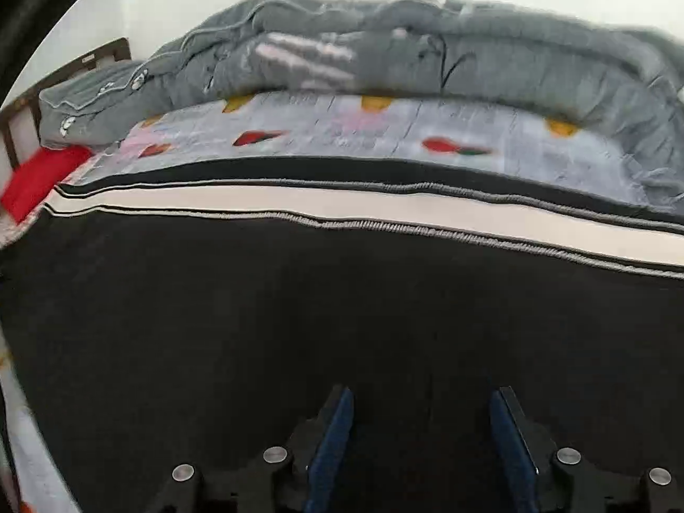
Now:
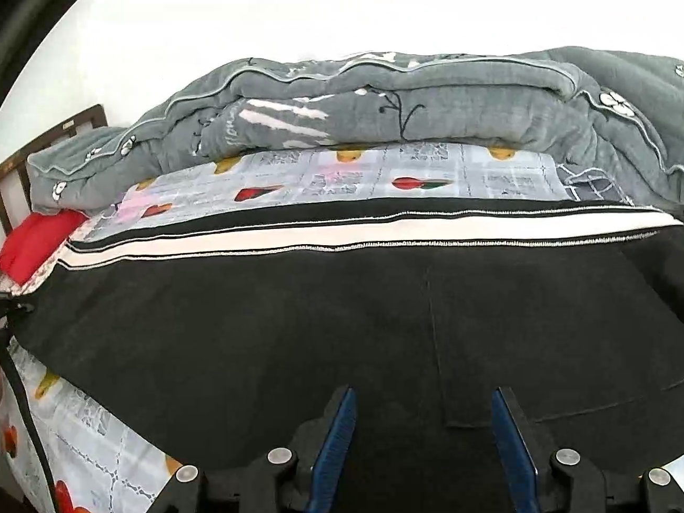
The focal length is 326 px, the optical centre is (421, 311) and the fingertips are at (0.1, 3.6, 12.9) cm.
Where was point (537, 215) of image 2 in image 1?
[607, 221]
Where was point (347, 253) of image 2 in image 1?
[337, 232]
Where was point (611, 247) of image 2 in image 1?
out of view
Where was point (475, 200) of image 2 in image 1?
[524, 182]
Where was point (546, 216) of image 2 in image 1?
[618, 224]
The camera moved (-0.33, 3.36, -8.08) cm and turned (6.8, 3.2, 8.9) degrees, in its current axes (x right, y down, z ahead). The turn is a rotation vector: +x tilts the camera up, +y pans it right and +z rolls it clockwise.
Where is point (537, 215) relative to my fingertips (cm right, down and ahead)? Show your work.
Match in image 1: (607, 221)
Lens distortion: too large to triangulate
Estimated depth ≈ 27.7 cm
Right of the camera ≈ 10.7 cm
Down from the camera ≈ -8.8 cm
From the fingertips = (right, down, depth) - fingertips = (10.7, -8.8, 27.7) - (0.1, 3.6, 12.9) = (10.6, -12.4, 14.8) cm
Would closing now pinch that exact spot? no
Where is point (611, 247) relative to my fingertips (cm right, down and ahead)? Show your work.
Match in image 1: out of view, so can't triangulate
Estimated depth ≈ 23.8 cm
Right of the camera ≈ 16.0 cm
Down from the camera ≈ -5.4 cm
From the fingertips = (right, down, depth) - fingertips = (16.0, -5.4, 23.8) - (0.1, 3.6, 12.9) = (15.9, -9.0, 10.9) cm
Would closing now pinch that exact spot? no
